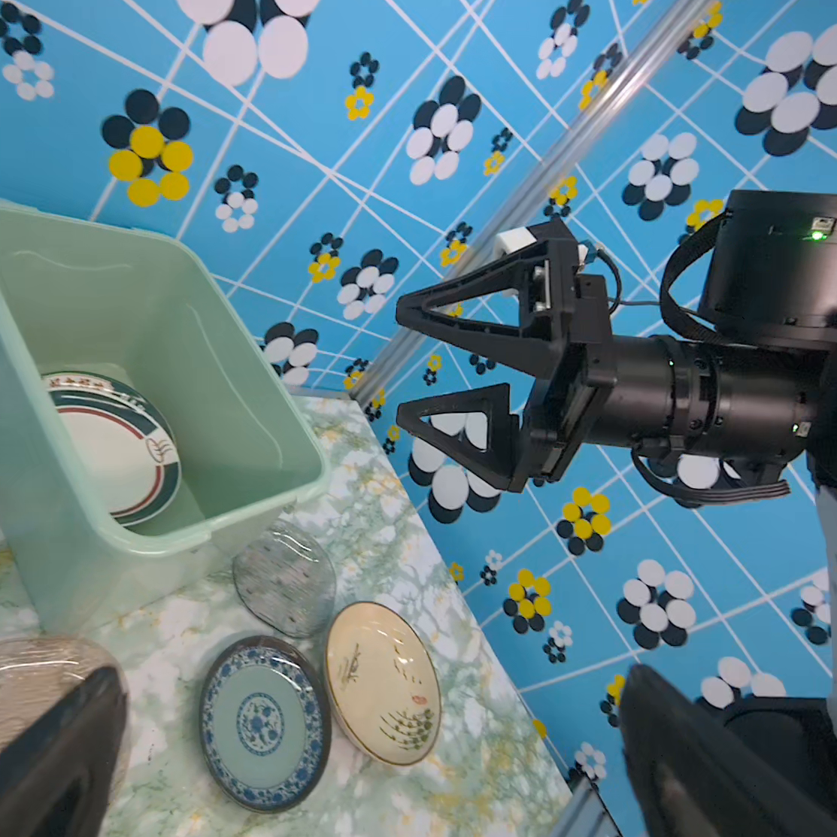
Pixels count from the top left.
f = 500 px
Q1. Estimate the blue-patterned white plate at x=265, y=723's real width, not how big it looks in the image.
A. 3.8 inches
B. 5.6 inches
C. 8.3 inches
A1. B.

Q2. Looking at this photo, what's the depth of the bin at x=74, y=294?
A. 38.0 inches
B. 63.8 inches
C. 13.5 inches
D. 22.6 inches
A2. D.

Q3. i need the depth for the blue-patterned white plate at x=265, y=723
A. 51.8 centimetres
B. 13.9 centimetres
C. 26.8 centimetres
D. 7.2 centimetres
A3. A.

